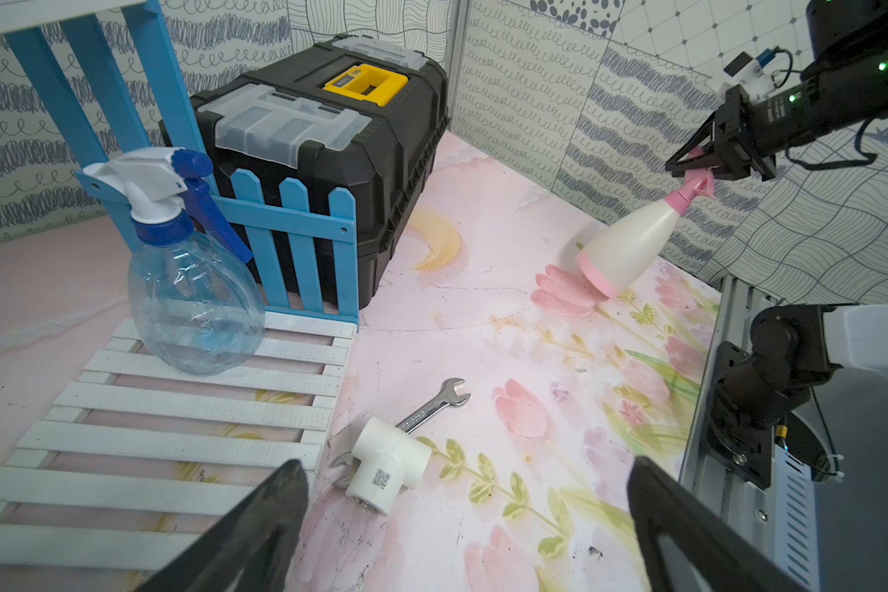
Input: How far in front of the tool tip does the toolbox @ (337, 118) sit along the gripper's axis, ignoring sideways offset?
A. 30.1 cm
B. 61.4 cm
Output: A
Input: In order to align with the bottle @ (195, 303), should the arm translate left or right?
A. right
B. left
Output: B
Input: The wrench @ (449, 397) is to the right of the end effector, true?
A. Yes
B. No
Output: B
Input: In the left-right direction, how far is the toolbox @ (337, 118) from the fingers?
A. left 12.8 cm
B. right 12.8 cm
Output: A
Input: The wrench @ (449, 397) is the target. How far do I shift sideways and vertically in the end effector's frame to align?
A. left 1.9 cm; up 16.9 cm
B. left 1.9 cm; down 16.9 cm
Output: B
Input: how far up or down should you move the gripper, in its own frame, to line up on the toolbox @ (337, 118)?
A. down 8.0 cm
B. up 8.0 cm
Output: B
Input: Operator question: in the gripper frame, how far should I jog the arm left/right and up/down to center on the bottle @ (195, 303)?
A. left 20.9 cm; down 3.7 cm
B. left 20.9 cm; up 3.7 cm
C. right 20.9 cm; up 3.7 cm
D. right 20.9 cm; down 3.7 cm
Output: A
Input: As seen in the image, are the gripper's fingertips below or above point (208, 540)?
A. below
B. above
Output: B
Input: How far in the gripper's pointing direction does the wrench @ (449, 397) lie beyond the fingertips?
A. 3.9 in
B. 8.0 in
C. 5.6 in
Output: B
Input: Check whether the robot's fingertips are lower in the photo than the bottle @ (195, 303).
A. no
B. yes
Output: B
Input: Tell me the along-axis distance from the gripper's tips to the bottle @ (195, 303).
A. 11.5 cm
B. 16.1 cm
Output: B
